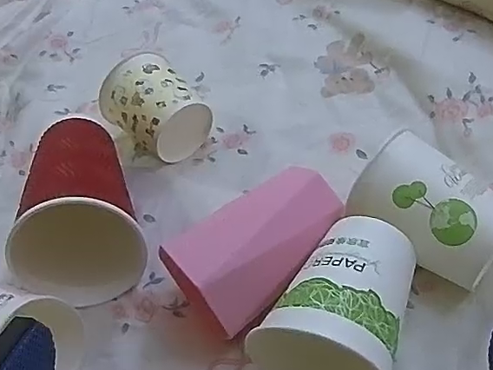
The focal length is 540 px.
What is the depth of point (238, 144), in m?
0.411
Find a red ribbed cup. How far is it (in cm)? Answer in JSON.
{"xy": [75, 201], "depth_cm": 28.0}
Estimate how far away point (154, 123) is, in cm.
37.9
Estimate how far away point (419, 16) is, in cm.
45.4
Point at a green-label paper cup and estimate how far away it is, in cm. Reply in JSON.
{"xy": [339, 313], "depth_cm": 22.5}
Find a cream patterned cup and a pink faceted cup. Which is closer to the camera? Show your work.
Cream patterned cup: at (154, 107), depth ≈ 38.0 cm
Pink faceted cup: at (248, 248), depth ≈ 27.3 cm
Depths: 27.3 < 38.0
Closer: pink faceted cup
